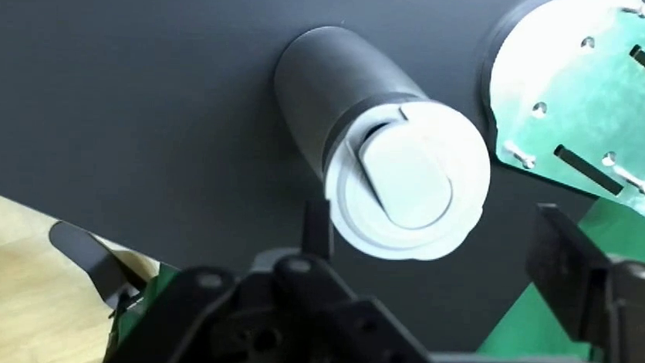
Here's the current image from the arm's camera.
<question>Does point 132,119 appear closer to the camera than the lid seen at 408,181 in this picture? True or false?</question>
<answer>false</answer>
